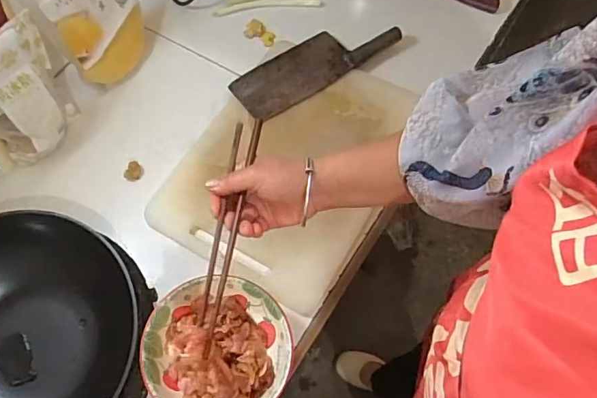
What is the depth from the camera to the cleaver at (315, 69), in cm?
75.9
